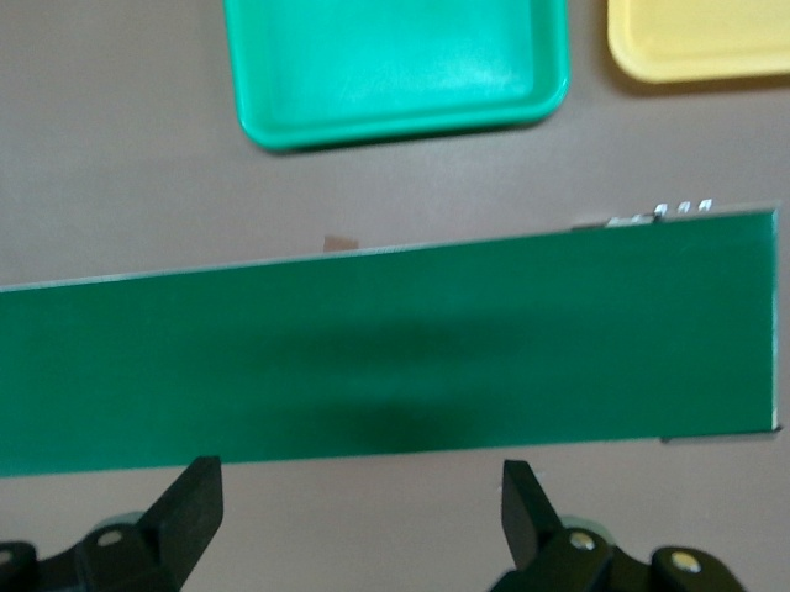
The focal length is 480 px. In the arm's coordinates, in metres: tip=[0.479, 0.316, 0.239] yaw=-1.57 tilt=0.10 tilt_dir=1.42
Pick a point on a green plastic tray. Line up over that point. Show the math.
Green plastic tray: pixel (327, 70)
Where the gripper would land: (405, 357)
Error right in the picture ≈ -0.065 m
Error up in the picture ≈ 0.220 m
Picture right, in the arm's axes = (cos(yaw), sin(yaw)) = (cos(-1.57), sin(-1.57)) = (0.001, -1.000)
Picture up, in the arm's axes = (-sin(yaw), cos(yaw)) = (1.000, 0.001)
Move = error right × picture right + error up × picture up = -0.065 × (0.001, -1.000) + 0.220 × (1.000, 0.001) = (0.220, 0.065) m
Target = tip + move = (0.479, 0.316) + (0.220, 0.065) = (0.699, 0.381) m
Length of the move = √(0.220² + 0.065²) = 0.229 m
Lined up before the move (within 0.02 m)? 0.229 ≥ 0.02, so no
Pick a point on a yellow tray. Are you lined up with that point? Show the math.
Yellow tray: pixel (662, 40)
Where the gripper would land: (405, 357)
Error right in the picture ≈ 0.194 m
Error up in the picture ≈ 0.231 m
Picture right, in the arm's axes = (cos(yaw), sin(yaw)) = (cos(-1.57), sin(-1.57)) = (0.001, -1.000)
Picture up, in the arm's axes = (-sin(yaw), cos(yaw)) = (1.000, 0.001)
Move = error right × picture right + error up × picture up = 0.194 × (0.001, -1.000) + 0.231 × (1.000, 0.001) = (0.231, -0.194) m
Target = tip + move = (0.479, 0.316) + (0.231, -0.194) = (0.710, 0.122) m
Length of the move = √(0.231² + (-0.194)²) = 0.302 m
Lined up (within 0.02 m)? 0.302 ≥ 0.02, so no
